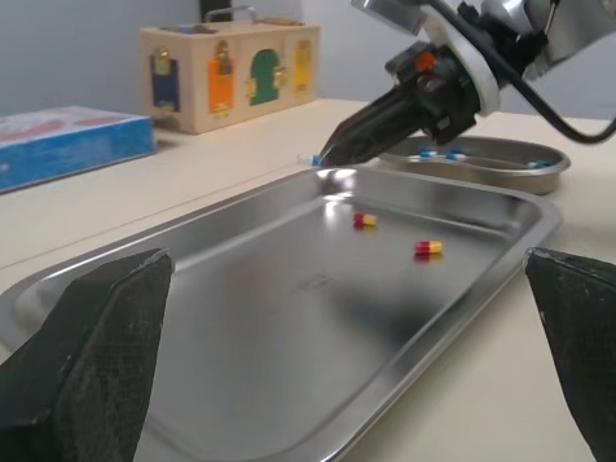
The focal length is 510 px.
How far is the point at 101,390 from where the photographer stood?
0.07 m

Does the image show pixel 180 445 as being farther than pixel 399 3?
No

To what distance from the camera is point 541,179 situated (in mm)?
404

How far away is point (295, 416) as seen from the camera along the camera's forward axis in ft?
0.66

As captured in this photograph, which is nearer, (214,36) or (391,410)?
(391,410)

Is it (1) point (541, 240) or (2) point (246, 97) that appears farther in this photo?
(2) point (246, 97)

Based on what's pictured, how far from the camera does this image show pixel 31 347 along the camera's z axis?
0.06 metres

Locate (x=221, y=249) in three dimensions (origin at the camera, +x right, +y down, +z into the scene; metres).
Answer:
(-0.059, 0.012, 0.356)

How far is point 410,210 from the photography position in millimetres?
391

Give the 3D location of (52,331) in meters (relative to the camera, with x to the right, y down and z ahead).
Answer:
(-0.033, 0.013, 0.067)

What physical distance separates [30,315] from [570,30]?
0.35 m

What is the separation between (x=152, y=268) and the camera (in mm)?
89

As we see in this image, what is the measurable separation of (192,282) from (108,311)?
24.8cm

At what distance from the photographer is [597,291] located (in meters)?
0.08

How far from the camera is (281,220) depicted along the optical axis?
0.40 m

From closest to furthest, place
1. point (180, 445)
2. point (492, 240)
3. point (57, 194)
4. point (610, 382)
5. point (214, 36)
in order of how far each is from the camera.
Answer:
point (610, 382)
point (180, 445)
point (492, 240)
point (57, 194)
point (214, 36)

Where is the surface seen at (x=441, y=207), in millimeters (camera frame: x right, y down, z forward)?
(98, -17, 375)

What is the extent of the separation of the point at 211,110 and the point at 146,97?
117mm

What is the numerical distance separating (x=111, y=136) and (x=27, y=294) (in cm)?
35.3

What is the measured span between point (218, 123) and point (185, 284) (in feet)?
1.48

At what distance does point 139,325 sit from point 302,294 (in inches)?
8.39

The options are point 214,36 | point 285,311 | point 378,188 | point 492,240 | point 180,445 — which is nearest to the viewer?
point 180,445

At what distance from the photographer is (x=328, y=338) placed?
0.825 feet
